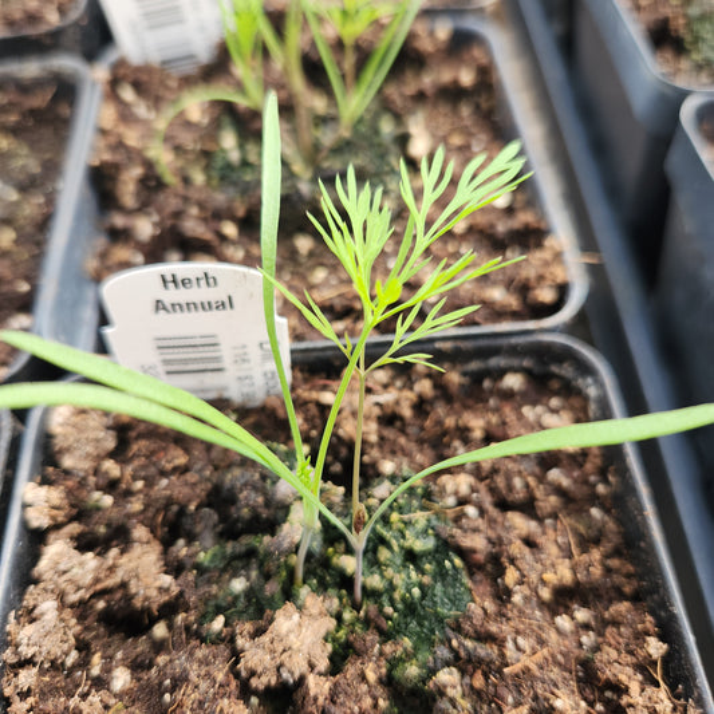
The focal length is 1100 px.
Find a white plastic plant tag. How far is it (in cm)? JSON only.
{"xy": [194, 328], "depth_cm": 14.6}
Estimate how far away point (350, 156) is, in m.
0.191
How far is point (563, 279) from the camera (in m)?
0.167
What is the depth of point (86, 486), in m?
0.146
